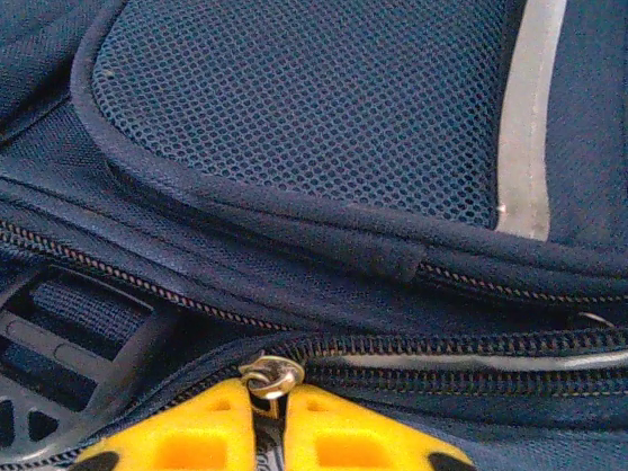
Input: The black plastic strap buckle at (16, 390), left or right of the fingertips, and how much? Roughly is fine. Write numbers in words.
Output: left by six centimetres
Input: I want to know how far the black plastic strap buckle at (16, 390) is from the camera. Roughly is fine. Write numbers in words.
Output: nine centimetres
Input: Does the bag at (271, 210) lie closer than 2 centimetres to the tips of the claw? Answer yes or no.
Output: no
